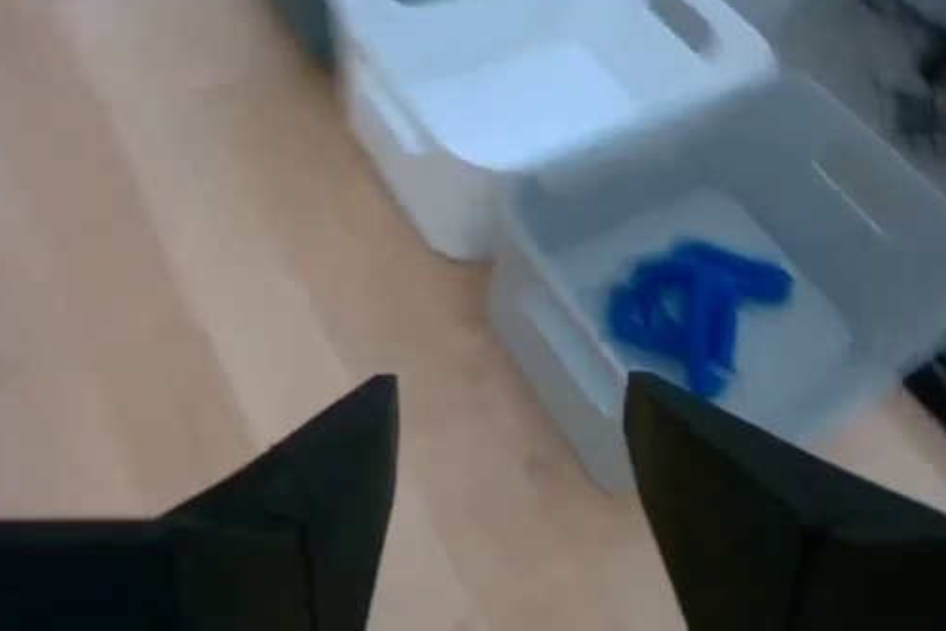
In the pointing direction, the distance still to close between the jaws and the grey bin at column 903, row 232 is 18 centimeters.
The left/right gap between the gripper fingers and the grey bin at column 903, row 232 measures 20 centimeters to the right.
